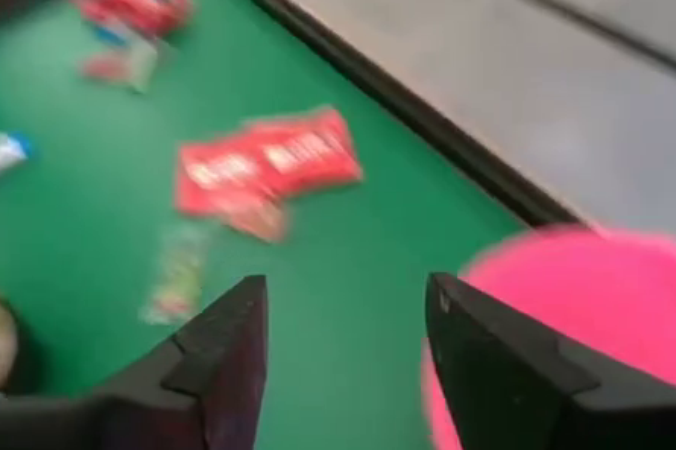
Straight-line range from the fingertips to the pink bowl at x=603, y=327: 7.5 inches.
